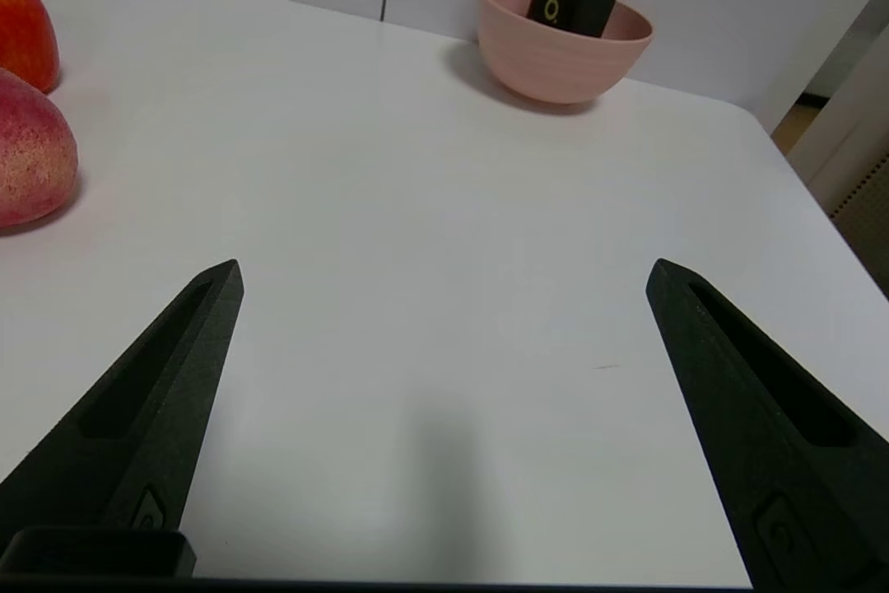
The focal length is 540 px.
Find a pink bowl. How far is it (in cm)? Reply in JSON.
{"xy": [555, 64], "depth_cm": 41.2}
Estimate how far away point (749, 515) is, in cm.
8.0
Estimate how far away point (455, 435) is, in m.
0.223
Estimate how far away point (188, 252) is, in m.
0.274
